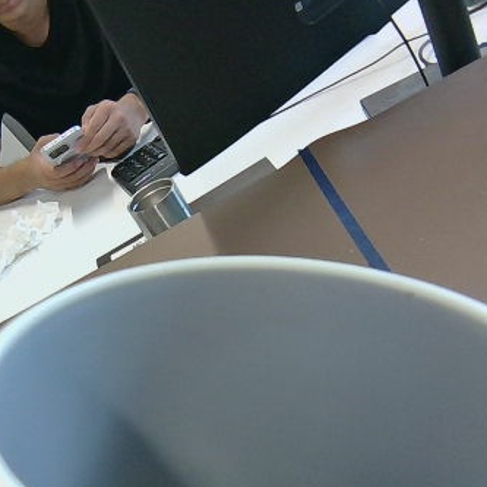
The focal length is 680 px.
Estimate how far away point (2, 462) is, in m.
0.08
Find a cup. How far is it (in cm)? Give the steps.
Position in the image: (158, 206)
Opposite edges: (134, 219), (180, 193)
Size in the image = √((180 - 134)² + (219 - 193)²) = 53 px
Physical size ≈ 5.5 cm
Distance = focal length · physical size / size in the image = 680 · 5.5 / 53 = 70.6 cm
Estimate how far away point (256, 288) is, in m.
0.12
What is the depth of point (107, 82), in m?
1.38
